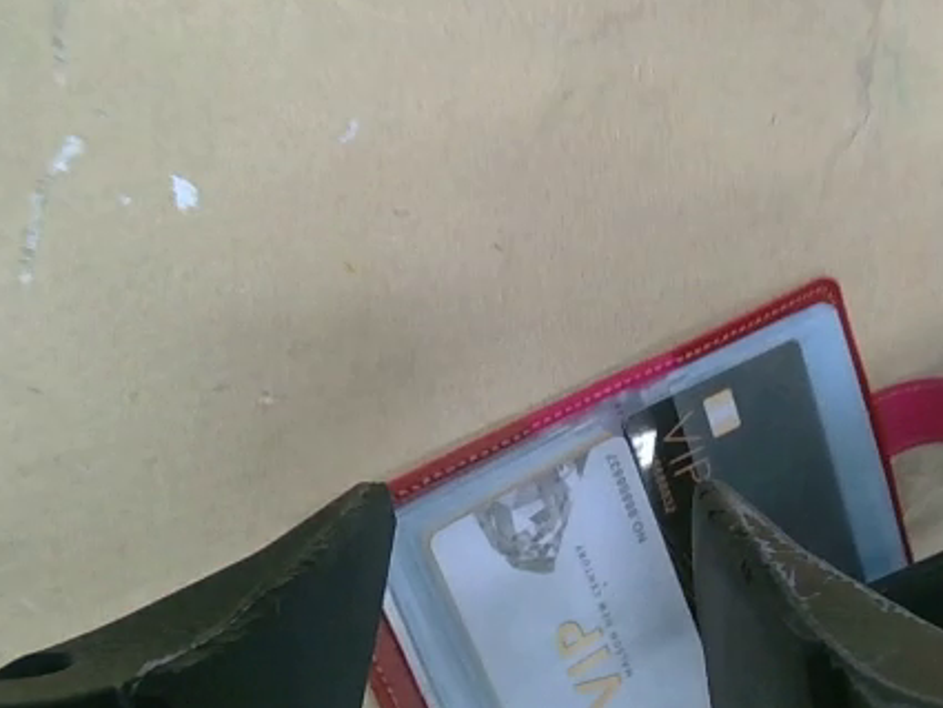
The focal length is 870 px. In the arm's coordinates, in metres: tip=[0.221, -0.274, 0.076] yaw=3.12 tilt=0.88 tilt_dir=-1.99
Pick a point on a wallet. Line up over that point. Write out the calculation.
Wallet: at (540, 664)
Where the gripper would land: (439, 452)
Error right in the picture ≈ 0.022 m
Error up in the picture ≈ -0.052 m
Picture right, in the arm's axes = (cos(yaw), sin(yaw)) = (cos(3.12), sin(3.12)) = (-1.000, 0.022)
Picture up, in the arm's axes = (-sin(yaw), cos(yaw)) = (-0.022, -1.000)
Move = error right × picture right + error up × picture up = 0.022 × (-1.000, 0.022) + (-0.052) × (-0.022, -1.000) = (-0.021, 0.052) m
Target = tip + move = (0.221, -0.274) + (-0.021, 0.052) = (0.200, -0.222) m
Distance to move = √((-0.021)² + 0.052²) = 0.056 m
Lined up before moving (within 0.02 m)? 0.056 ≥ 0.02, so no
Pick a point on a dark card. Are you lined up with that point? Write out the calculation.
Dark card: at (746, 427)
Where the gripper would land: (439, 452)
Error right in the picture ≈ 0.080 m
Error up in the picture ≈ 0.004 m
Picture right, in the arm's axes = (cos(yaw), sin(yaw)) = (cos(3.12), sin(3.12)) = (-1.000, 0.022)
Picture up, in the arm's axes = (-sin(yaw), cos(yaw)) = (-0.022, -1.000)
Move = error right × picture right + error up × picture up = 0.080 × (-1.000, 0.022) + 0.004 × (-0.022, -1.000) = (-0.080, -0.002) m
Target = tip + move = (0.221, -0.274) + (-0.080, -0.002) = (0.141, -0.276) m
Distance to move = √((-0.080)² + (-0.002)²) = 0.080 m
Lined up (within 0.02 m)? 0.080 ≥ 0.02, so no
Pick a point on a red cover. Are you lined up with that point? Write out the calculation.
Red cover: at (928, 409)
Where the gripper would land: (439, 452)
Error right in the picture ≈ 0.146 m
Error up in the picture ≈ 0.005 m
Picture right, in the arm's axes = (cos(yaw), sin(yaw)) = (cos(3.12), sin(3.12)) = (-1.000, 0.022)
Picture up, in the arm's axes = (-sin(yaw), cos(yaw)) = (-0.022, -1.000)
Move = error right × picture right + error up × picture up = 0.146 × (-1.000, 0.022) + 0.005 × (-0.022, -1.000) = (-0.146, -0.002) m
Target = tip + move = (0.221, -0.274) + (-0.146, -0.002) = (0.075, -0.276) m
Distance to move = √((-0.146)² + (-0.002)²) = 0.146 m
Lined up (within 0.02 m)? 0.146 ≥ 0.02, so no
